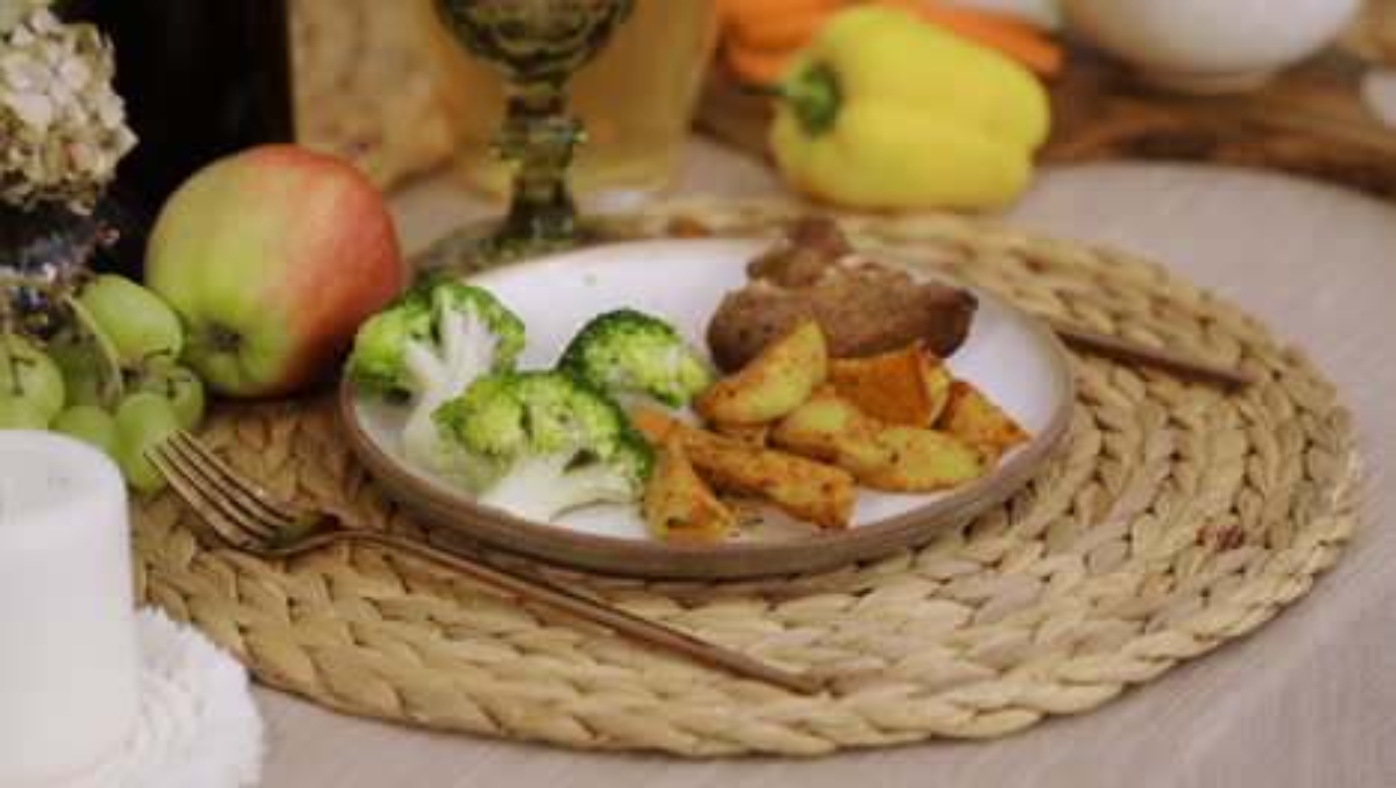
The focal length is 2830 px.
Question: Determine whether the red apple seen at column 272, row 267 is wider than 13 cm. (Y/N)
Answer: N.

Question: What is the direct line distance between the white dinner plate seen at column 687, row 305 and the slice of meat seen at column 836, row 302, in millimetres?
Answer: 70 mm.

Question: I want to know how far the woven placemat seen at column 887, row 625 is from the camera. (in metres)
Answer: 0.796 m.

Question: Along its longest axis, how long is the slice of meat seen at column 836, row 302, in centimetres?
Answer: 8.1 cm.

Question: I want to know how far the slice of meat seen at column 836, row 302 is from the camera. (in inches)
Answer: 35.6 in.

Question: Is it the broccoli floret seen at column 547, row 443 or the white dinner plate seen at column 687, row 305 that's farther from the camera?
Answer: The white dinner plate.

